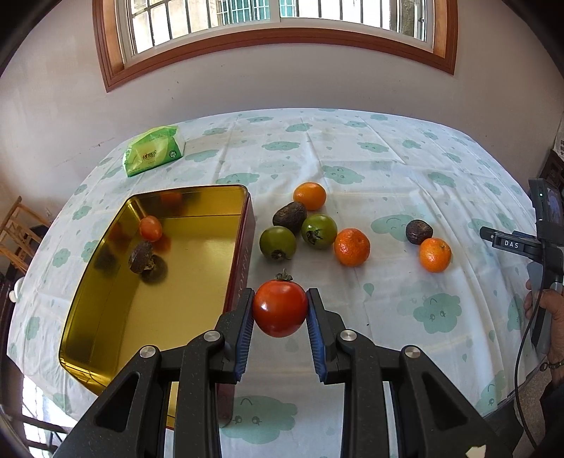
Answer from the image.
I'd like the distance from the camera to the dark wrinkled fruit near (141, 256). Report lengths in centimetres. Estimated at 20.5 cm.
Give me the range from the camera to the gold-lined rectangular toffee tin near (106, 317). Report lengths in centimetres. About 18.0 cm.
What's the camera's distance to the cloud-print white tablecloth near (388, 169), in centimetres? 32.9 cm from the camera.
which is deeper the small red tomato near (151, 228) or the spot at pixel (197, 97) The spot at pixel (197, 97) sits farther back.
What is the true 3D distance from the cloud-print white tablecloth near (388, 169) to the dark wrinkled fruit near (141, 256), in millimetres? About 388 mm.
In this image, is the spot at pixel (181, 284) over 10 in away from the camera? nope
